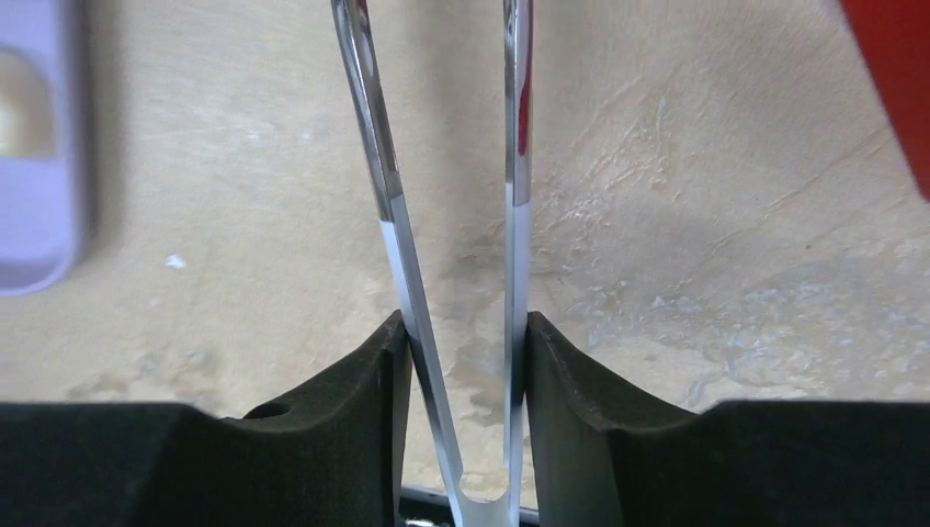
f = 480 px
[INFO] the lilac tray near (43, 120) lateral side: left
[INFO] the lilac tray near (43, 120) depth (from camera): 13.6 centimeters
